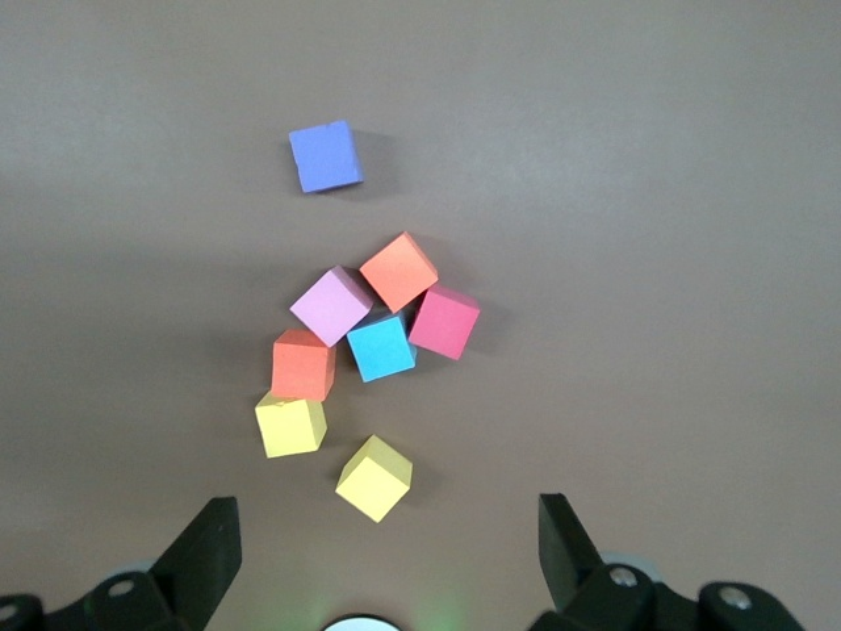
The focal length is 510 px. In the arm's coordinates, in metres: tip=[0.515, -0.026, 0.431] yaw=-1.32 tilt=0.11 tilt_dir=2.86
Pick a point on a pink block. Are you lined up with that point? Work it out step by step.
Pink block: at (448, 314)
Spot straight below the gripper: (428, 300)
Gap right in the image ≈ 0.021 m
Gap up in the image ≈ -0.015 m
Image right, in the arm's axes = (cos(yaw), sin(yaw)) = (cos(-1.32), sin(-1.32)) = (0.248, -0.969)
Image up, in the arm's axes = (-sin(yaw), cos(yaw)) = (0.969, 0.248)
Move = gap right × image right + gap up × image up = 0.021 × (0.248, -0.969) + (-0.015) × (0.969, 0.248) = (-0.009, -0.024) m
Goal = tip + move = (0.515, -0.026) + (-0.009, -0.024) = (0.506, -0.050) m
Distance to move = √((-0.009)² + (-0.024)²) = 0.026 m
Lined up (within 0.02 m)? 0.026 ≥ 0.02, so no
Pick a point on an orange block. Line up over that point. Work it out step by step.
Orange block: at (305, 362)
Spot straight below the gripper: (428, 300)
Gap right in the image ≈ -0.134 m
Gap up in the image ≈ -0.067 m
Image right, in the arm's axes = (cos(yaw), sin(yaw)) = (cos(-1.32), sin(-1.32)) = (0.248, -0.969)
Image up, in the arm's axes = (-sin(yaw), cos(yaw)) = (0.969, 0.248)
Move = gap right × image right + gap up × image up = -0.134 × (0.248, -0.969) + (-0.067) × (0.969, 0.248) = (-0.098, 0.113) m
Goal = tip + move = (0.515, -0.026) + (-0.098, 0.113) = (0.417, 0.087) m
Distance to move = √((-0.098)² + 0.113²) = 0.150 m
Already lined up (within 0.02 m)? 0.150 ≥ 0.02, so no
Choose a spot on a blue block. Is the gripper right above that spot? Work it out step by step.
Blue block: at (322, 150)
Spot straight below the gripper: (428, 300)
Gap right in the image ≈ -0.102 m
Gap up in the image ≈ 0.152 m
Image right, in the arm's axes = (cos(yaw), sin(yaw)) = (cos(-1.32), sin(-1.32)) = (0.248, -0.969)
Image up, in the arm's axes = (-sin(yaw), cos(yaw)) = (0.969, 0.248)
Move = gap right × image right + gap up × image up = -0.102 × (0.248, -0.969) + 0.152 × (0.969, 0.248) = (0.122, 0.137) m
Goal = tip + move = (0.515, -0.026) + (0.122, 0.137) = (0.637, 0.111) m
Distance to move = √(0.122² + 0.137²) = 0.183 m
Lined up (within 0.02 m)? 0.183 ≥ 0.02, so no
